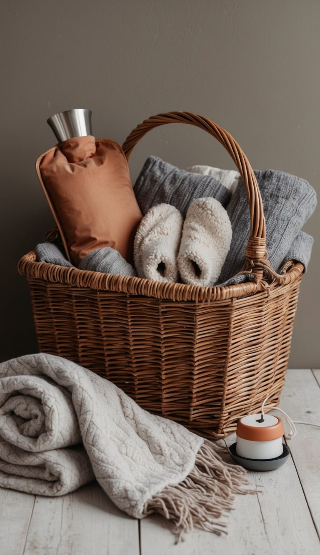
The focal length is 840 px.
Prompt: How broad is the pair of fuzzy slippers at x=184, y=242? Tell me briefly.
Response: My estimate is 0.18 metres.

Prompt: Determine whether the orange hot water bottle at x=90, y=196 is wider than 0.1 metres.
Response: yes

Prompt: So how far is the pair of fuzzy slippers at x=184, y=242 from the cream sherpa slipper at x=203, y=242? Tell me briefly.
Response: Best guess: 0.04 metres.

